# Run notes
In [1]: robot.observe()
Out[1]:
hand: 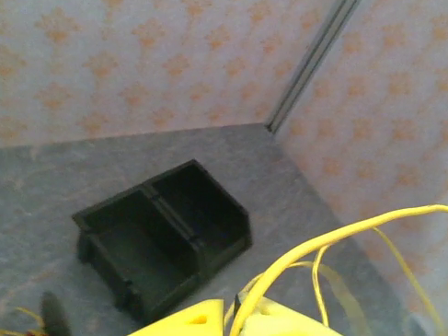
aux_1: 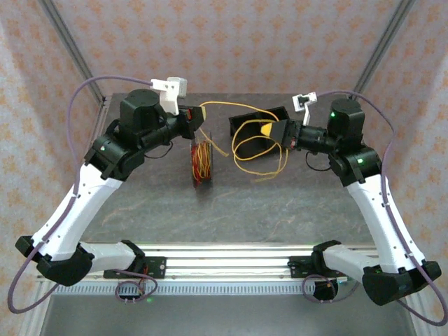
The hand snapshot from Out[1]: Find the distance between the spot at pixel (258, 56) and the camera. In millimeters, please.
787
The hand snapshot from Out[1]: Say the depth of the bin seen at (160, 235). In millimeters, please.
570
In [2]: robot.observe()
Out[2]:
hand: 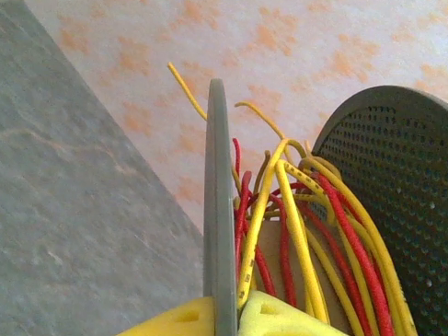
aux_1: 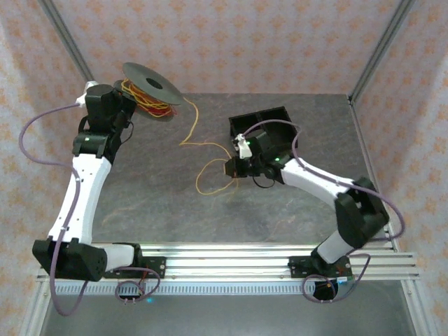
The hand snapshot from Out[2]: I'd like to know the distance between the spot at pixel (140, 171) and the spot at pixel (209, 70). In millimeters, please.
200
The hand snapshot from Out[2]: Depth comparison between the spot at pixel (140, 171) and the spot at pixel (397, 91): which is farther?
spot at pixel (140, 171)
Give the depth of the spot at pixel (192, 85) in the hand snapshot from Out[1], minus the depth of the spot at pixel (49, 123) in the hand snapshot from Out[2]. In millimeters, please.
275
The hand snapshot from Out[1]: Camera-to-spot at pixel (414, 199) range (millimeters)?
732
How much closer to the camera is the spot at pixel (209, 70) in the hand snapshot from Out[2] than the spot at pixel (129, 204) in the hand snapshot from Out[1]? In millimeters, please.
92
